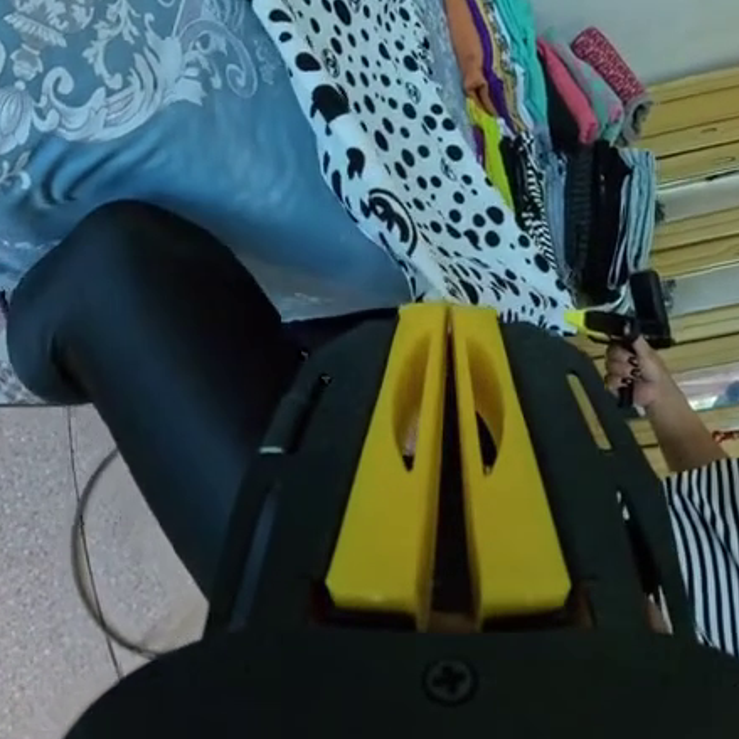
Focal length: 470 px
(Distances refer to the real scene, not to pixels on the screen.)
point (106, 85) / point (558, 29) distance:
2.28 metres
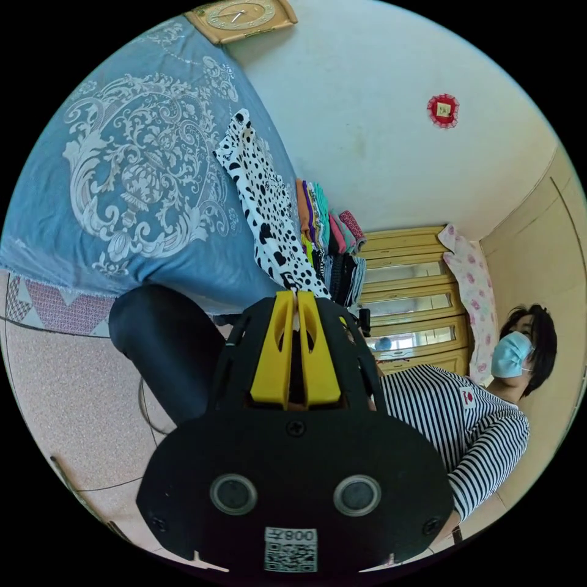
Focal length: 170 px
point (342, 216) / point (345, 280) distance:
0.88 metres
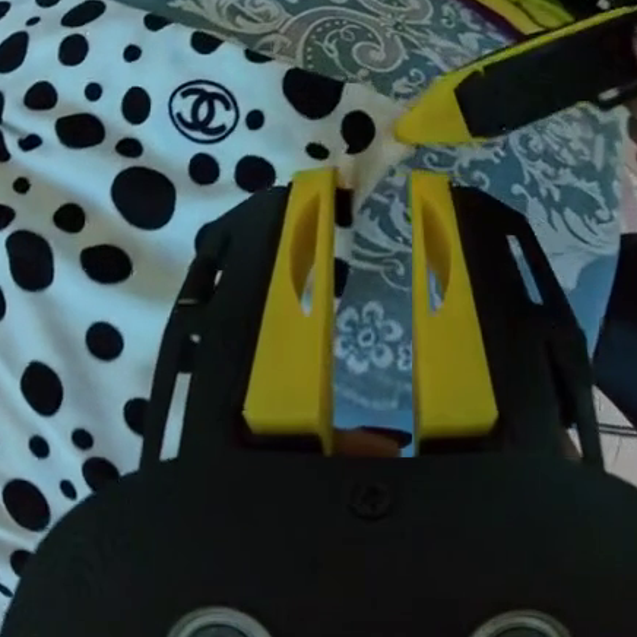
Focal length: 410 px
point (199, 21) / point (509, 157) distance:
0.36 metres
